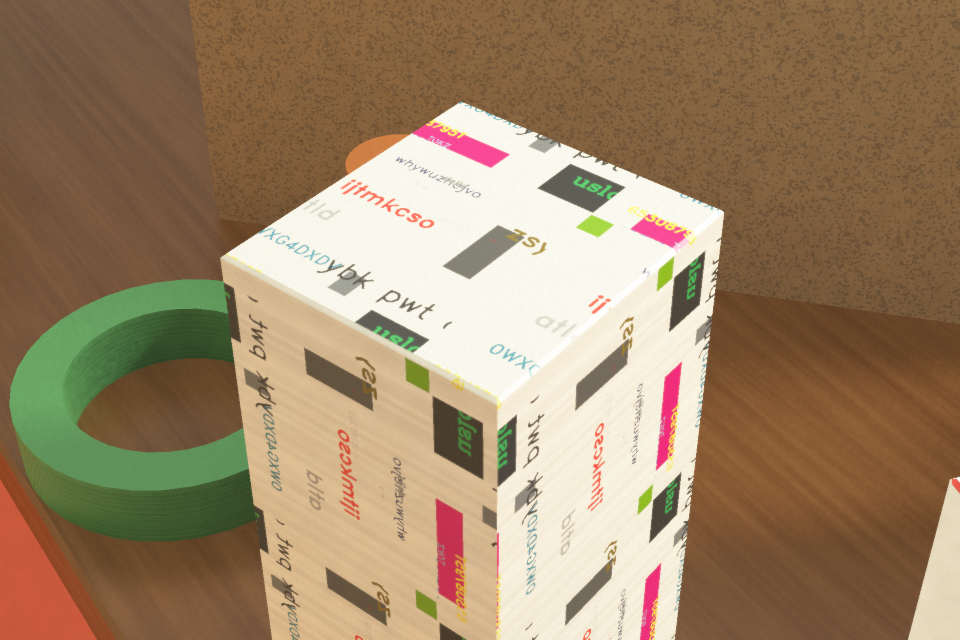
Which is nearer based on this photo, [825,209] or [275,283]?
[275,283]

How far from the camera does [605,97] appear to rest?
0.577 m

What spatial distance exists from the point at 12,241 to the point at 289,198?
117 millimetres

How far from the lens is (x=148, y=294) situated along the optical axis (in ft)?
1.899

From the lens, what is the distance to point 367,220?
11.99 inches

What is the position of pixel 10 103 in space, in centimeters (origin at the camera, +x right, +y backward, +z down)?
(-22.0, -73.1, -10.2)

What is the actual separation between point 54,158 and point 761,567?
372 mm

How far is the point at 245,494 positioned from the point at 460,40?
18.7 cm

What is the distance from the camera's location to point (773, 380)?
0.576 metres

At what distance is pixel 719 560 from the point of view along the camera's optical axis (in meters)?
0.508

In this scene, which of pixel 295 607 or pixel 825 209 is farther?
pixel 825 209

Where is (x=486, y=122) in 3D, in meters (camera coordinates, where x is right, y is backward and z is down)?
(0.001, -0.332, -0.042)

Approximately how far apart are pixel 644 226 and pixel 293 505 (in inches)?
3.73

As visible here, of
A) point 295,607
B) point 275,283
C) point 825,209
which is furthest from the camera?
point 825,209

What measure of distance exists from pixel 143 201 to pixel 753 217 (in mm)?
260

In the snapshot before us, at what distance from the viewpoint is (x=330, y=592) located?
0.337 m

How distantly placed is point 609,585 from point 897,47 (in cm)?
27.5

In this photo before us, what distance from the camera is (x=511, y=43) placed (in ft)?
1.877

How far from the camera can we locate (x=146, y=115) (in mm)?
722

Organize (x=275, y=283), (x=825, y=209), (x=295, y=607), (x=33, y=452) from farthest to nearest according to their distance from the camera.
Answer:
(x=825, y=209) > (x=33, y=452) > (x=295, y=607) > (x=275, y=283)

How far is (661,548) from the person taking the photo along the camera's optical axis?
14.01 inches

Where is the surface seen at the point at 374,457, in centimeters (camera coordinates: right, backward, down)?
(-2.0, -29.7, 2.6)

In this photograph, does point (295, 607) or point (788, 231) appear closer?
point (295, 607)
